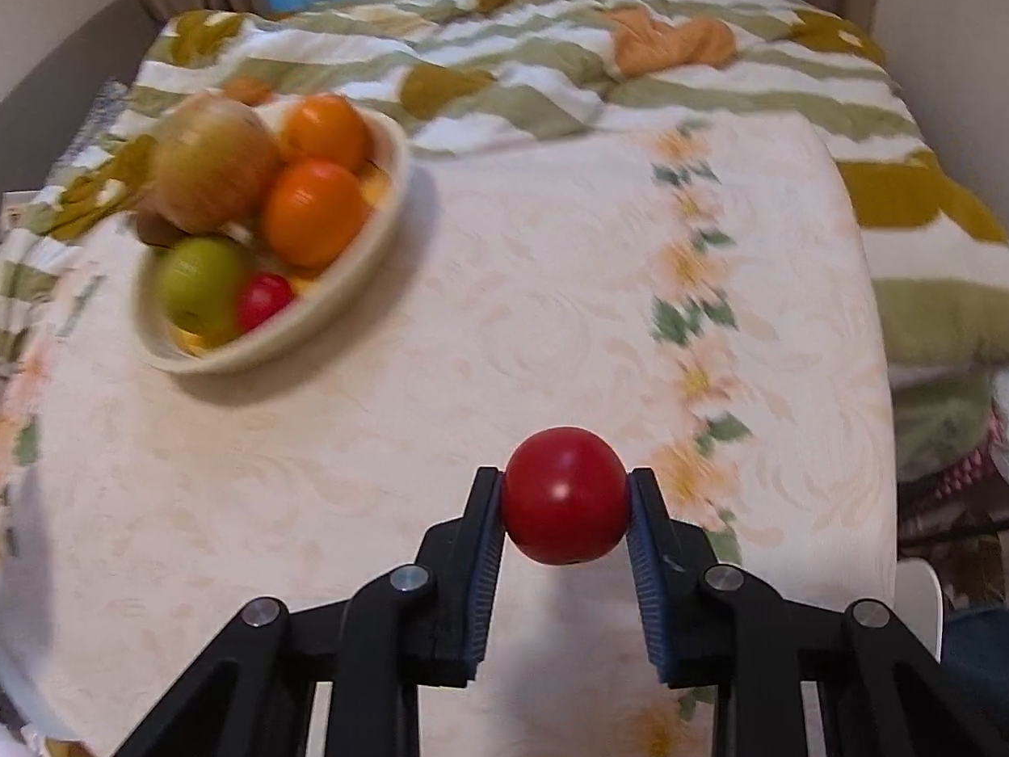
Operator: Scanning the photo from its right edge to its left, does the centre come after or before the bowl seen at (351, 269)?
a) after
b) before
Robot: b
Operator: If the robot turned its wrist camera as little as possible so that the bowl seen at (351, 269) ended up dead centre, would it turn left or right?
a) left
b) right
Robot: a
